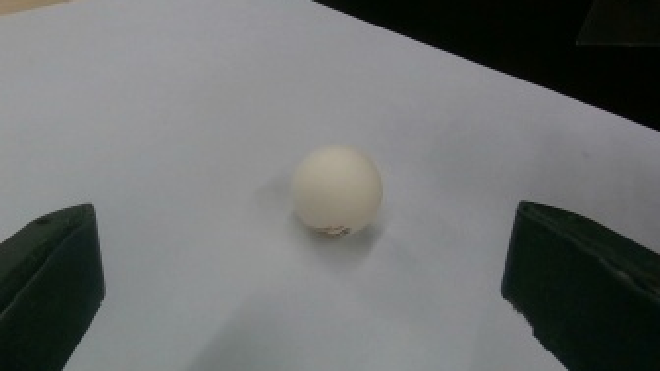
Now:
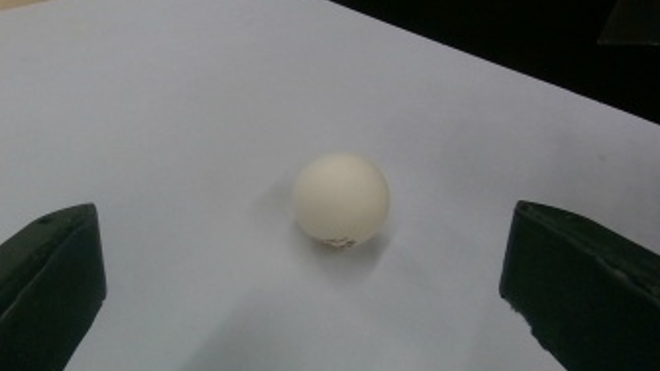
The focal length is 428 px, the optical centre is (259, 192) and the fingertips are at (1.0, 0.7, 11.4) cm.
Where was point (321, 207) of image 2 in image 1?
[317, 196]
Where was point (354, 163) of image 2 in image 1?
[349, 156]
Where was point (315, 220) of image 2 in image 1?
[312, 210]
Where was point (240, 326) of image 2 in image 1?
[240, 322]
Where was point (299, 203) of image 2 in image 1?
[297, 194]
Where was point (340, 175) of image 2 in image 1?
[336, 167]
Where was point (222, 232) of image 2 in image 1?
[223, 224]
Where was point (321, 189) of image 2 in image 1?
[317, 180]
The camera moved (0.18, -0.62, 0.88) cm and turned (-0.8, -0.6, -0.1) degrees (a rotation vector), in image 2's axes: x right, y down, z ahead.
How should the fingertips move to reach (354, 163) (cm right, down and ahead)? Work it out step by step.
In image 1: (349, 156)
Lens distortion: small
With the camera's turn undone = (349, 156) rotated by (0.8, 0.6, 0.1) degrees = (354, 150)
Disparity in y = 150 - 163 = -13 px
Pixels from centre = 150 - 192 = -42 px
Depth = (focal length * move down - pixels from centre * move ahead) / disparity = (428 * (-0.62) - (-42) * 0.88) / (-13) = (-265.36 - (-36.96)) / (-13) = -228.4 / (-13) = 17.6 cm
Right of the camera = (x - centre x) * depth / focal length = (354 - 259) * 17.6 / 428 = 3.9 cm
Down from the camera = (y - centre y) * depth / focal length = (163 - 192) * 17.6 / 428 = -1.2 cm
Offset = (right, down, depth) - fingertips = (3.9, -1.2, 17.6) - (1.0, 0.7, 11.4) = (2.9, -1.9, 6.2) cm
Would closing now pinch that exact spot? no
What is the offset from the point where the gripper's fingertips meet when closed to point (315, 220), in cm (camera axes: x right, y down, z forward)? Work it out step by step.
In image 1: (312, 210)
Lens distortion: small
With the camera's turn undone = (312, 210) rotated by (0.8, 0.6, 0.1) degrees = (317, 204)
Disparity in y = 204 - 220 = -16 px
Pixels from centre = 204 - 192 = 12 px
Depth = (focal length * move down - pixels from centre * move ahead) / disparity = (428 * (-0.62) - 12 * 0.88) / (-16) = (-265.36 - 10.56) / (-16) = -275.92 / (-16) = 17.2 cm
Right of the camera = (x - centre x) * depth / focal length = (315 - 259) * 17.2 / 428 = 2.3 cm
Down from the camera = (y - centre y) * depth / focal length = (220 - 192) * 17.2 / 428 = 1.1 cm
Offset = (right, down, depth) - fingertips = (2.3, 1.1, 17.2) - (1.0, 0.7, 11.4) = (1.3, 0.4, 5.8) cm
Would closing now pinch that exact spot? no
